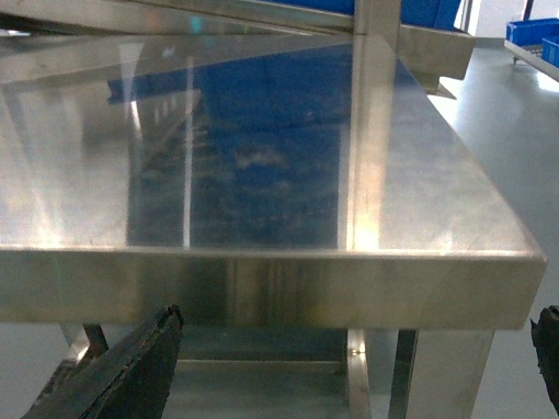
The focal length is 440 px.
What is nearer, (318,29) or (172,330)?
(172,330)

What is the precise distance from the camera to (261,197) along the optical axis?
0.836ft

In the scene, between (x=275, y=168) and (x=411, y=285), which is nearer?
(x=411, y=285)

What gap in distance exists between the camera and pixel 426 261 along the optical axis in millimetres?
190

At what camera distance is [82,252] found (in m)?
0.219

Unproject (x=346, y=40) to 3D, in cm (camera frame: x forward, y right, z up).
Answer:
(66.2, 10.2, 25.6)

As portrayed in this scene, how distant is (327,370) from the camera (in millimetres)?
1033

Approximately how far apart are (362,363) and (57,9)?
2.637 ft

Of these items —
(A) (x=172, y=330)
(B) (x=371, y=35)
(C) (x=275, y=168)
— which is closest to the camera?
(A) (x=172, y=330)

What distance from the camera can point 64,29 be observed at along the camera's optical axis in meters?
0.757

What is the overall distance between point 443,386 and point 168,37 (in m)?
0.661

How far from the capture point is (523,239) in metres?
0.194

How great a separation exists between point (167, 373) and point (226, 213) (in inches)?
5.79

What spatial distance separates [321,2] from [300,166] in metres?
0.538

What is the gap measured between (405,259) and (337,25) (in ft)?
1.953

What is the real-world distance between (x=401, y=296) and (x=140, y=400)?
142 mm

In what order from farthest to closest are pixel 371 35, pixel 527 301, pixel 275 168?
pixel 371 35 > pixel 275 168 > pixel 527 301

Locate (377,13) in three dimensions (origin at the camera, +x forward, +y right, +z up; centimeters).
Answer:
(64.4, 14.5, 29.0)

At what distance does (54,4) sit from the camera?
28.13 inches

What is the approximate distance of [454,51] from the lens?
0.707 m

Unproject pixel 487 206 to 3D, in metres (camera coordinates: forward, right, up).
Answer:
(0.223, 0.110, 0.002)

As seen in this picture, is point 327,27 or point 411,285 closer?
point 411,285

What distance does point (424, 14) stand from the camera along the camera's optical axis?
2.329 feet
